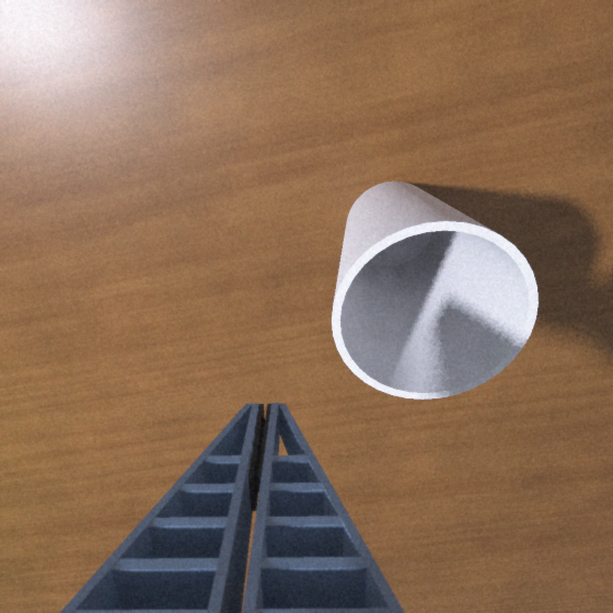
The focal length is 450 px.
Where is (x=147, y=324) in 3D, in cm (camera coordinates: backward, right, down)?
(-28.1, -9.9, 1.1)

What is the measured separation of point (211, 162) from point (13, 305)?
6.15 inches

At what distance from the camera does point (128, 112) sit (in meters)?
0.223

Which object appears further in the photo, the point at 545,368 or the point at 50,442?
the point at 50,442

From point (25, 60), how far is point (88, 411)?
21.6 centimetres

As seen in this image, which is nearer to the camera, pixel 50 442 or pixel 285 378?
pixel 285 378

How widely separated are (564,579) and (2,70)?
0.540m

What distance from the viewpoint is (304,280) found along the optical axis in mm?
264

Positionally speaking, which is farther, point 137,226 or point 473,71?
point 137,226

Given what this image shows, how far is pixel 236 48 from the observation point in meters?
0.209

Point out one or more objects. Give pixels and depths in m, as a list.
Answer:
- cup (428, 296): 0.221 m

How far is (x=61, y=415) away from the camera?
318 mm

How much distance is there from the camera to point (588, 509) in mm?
351

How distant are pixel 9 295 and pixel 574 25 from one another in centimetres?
33.0

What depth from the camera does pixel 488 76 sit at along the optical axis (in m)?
0.212

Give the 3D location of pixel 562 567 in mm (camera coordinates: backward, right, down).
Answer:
(-385, 218, 223)

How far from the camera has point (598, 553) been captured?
0.375 m

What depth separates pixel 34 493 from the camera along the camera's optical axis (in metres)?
0.357
